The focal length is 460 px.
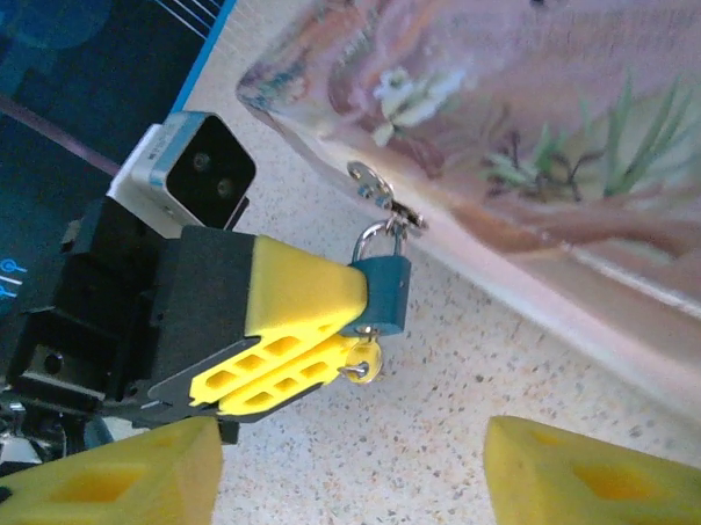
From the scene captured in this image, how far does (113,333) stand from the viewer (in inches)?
5.88

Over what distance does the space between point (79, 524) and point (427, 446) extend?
175mm

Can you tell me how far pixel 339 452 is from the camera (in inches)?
9.46

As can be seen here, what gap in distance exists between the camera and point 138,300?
159 millimetres

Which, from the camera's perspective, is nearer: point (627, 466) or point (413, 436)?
point (627, 466)

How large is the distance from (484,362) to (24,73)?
678 millimetres

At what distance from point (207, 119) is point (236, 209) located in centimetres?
4.4

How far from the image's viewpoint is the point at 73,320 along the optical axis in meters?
0.138

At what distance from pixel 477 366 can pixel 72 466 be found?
172 millimetres

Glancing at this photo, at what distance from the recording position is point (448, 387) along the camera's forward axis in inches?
8.41

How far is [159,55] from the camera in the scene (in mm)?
684

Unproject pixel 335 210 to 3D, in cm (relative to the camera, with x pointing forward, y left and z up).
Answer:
(31.9, 1.0, 3.6)

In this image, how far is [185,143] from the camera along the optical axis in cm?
18.6

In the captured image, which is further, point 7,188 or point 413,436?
point 7,188

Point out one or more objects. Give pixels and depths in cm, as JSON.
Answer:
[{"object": "padlock", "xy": [387, 294], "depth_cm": 14.3}, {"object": "key", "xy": [366, 359], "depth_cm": 15.3}]

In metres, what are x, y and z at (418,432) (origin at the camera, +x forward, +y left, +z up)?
(0.215, -0.032, -0.081)

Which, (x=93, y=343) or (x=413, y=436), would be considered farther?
(x=413, y=436)

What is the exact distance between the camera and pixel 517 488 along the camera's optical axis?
77mm
